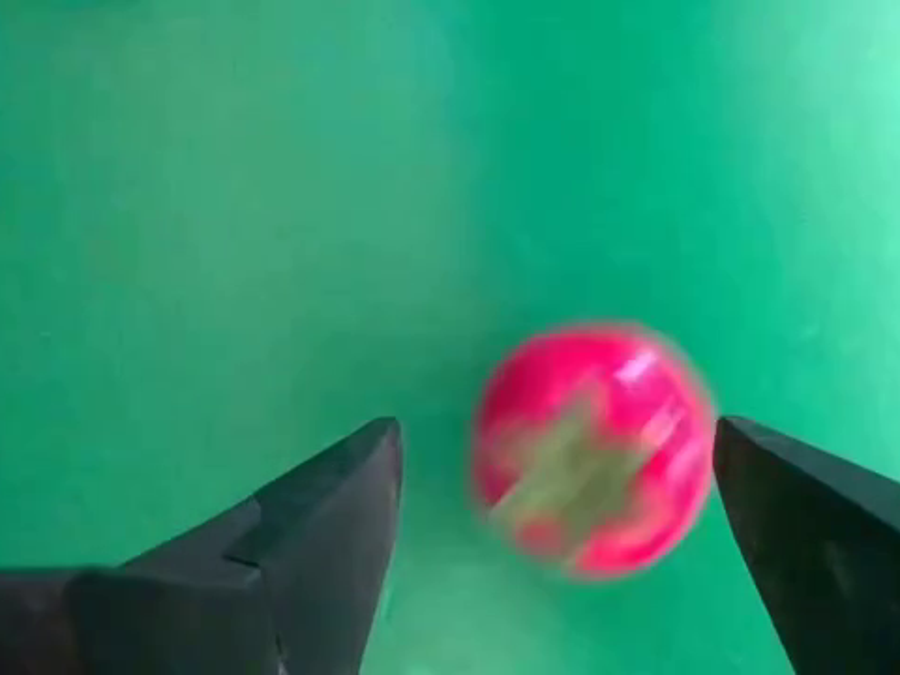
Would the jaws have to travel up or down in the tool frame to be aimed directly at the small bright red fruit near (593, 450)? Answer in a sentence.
In the gripper frame, the vertical direction toward the small bright red fruit near (593, 450) is down.

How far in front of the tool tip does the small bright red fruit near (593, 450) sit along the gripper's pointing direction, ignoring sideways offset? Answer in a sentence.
Only counting the approach direction, the small bright red fruit near (593, 450) is forward of the fingertip plane by 3.7cm.

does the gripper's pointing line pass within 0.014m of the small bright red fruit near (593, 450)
no

